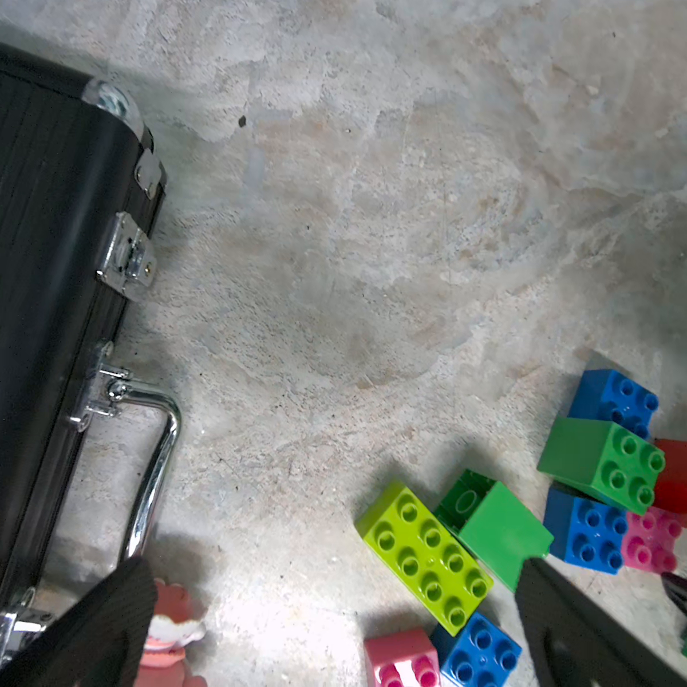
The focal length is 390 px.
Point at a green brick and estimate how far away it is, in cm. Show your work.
Position in the image: (401, 530)
Edge pixels: (400, 579), (450, 534)
Apparent size = √((450 - 400)² + (579 - 534)²) = 67 px
True size ≈ 3.1 cm
Depth = focal length · true size / apparent size = 390 · 3.1 / 67 = 18.0 cm
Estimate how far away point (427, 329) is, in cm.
21.4
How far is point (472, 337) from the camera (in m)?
0.22
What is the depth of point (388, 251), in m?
0.21
